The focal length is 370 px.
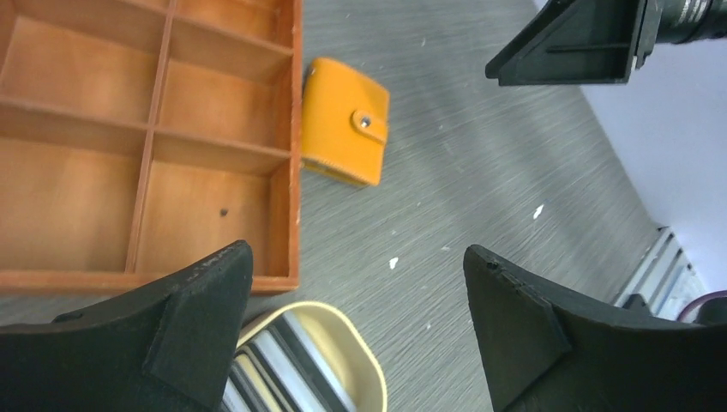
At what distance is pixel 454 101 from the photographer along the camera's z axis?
1.422 ft

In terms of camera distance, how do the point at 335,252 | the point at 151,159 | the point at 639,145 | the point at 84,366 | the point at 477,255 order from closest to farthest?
the point at 84,366 → the point at 477,255 → the point at 151,159 → the point at 335,252 → the point at 639,145

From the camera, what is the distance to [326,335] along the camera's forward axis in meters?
0.26

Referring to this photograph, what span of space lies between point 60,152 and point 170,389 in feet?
0.68

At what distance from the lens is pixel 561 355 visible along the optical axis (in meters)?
0.08

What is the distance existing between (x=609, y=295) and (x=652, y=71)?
35.2 cm

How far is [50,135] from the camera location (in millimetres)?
208

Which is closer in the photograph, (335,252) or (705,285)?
(335,252)

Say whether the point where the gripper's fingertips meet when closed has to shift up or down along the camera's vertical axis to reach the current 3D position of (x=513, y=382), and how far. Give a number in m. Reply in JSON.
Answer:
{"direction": "down", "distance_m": 0.029}

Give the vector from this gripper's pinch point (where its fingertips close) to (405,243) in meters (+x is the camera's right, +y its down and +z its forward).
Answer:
(0.041, 0.014, 0.186)

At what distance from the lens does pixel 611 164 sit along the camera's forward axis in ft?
1.96

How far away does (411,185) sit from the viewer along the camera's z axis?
35.9 cm

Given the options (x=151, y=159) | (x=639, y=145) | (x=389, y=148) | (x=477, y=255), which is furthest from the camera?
(x=639, y=145)

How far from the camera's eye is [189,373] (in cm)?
9.3

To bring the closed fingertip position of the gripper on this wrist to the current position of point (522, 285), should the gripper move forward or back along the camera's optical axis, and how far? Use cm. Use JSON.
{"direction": "back", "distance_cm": 5.3}

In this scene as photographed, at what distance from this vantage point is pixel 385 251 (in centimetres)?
32.1

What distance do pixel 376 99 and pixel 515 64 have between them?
4.90 inches

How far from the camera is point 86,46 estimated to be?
0.24 meters

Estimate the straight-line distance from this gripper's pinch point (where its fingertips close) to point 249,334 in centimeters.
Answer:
9.8

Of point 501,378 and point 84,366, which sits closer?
point 84,366

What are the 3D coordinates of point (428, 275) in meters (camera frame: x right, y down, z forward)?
(0.059, 0.061, 0.337)

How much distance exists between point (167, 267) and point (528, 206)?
0.39 metres

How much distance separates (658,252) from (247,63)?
659mm

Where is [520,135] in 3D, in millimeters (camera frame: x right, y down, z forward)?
(206, -96, 484)

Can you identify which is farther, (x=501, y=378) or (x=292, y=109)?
(x=292, y=109)

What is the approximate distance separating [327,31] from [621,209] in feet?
1.67

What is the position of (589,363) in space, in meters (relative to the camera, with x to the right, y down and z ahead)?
(0.041, 0.028, 0.066)
